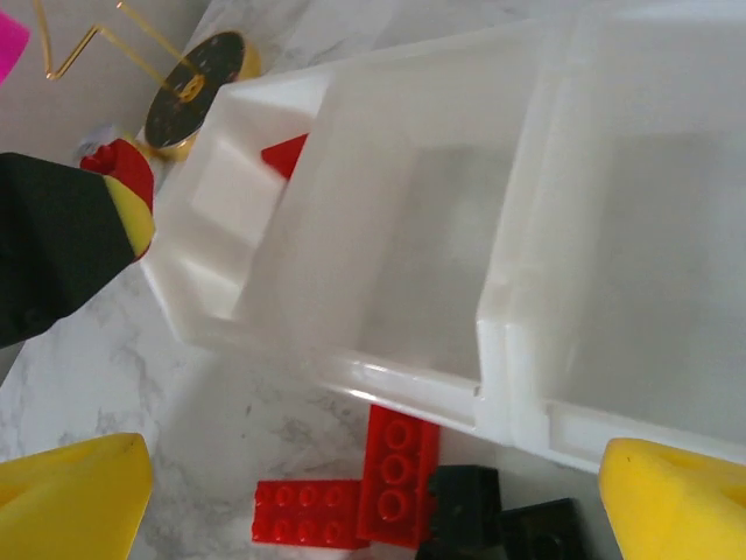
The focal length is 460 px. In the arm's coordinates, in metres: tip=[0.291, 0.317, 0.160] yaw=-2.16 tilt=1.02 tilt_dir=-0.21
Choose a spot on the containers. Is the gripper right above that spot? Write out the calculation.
Containers: pixel (513, 386)
Going straight down, the gripper lands at: (540, 495)
Gap right in the picture: about 0.008 m (as if seen from straight overhead; perspective puts the point's pixel left of the landing spot)
Gap up in the picture: about 0.034 m
Picture right, in the arm's axes = (cos(yaw), sin(yaw)) = (cos(-2.16), sin(-2.16)) = (-0.556, -0.831)
Picture up, in the arm's axes = (-sin(yaw), cos(yaw)) = (0.831, -0.556)
Move = gap right * picture right + gap up * picture up = 0.008 * (-0.556, -0.831) + 0.034 * (0.831, -0.556) = (0.024, -0.026) m
Target = tip + move = (0.291, 0.317) + (0.024, -0.026) = (0.315, 0.291) m
Length of the move = sqrt(0.024^2 + (-0.026)^2) = 0.035 m
Lined up (within 0.02 m)? 0.035 >= 0.02, so no
